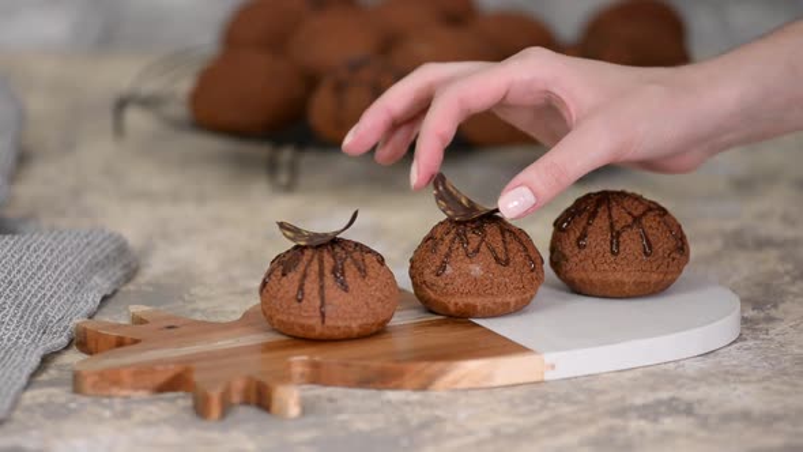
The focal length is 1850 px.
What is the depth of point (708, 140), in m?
1.064
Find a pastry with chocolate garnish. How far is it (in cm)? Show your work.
Location: (474, 260)
Edges: (434, 226), (526, 305)
Span in pixels = √((526 - 434)² + (305 - 226)²) = 121 px
Real span ≈ 6.3 cm
Distance = focal length · real span / span in pixels = 1850 · 6.3 / 121 = 96.3 cm
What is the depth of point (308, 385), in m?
0.913
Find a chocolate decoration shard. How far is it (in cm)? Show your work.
Location: (312, 236)
Edges: (285, 236), (353, 223)
Span in pixels = √((353 - 285)² + (236 - 223)²) = 69 px
Real span ≈ 3.6 cm
Distance = focal length · real span / span in pixels = 1850 · 3.6 / 69 = 96.5 cm
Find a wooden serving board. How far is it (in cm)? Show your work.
Location: (400, 346)
Edges: (74, 373), (738, 324)
Span in pixels = √((738 - 74)² + (373 - 324)²) = 666 px
Real span ≈ 33.5 cm
Distance = focal length · real span / span in pixels = 1850 · 33.5 / 666 = 93.1 cm
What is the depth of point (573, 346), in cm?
92.6
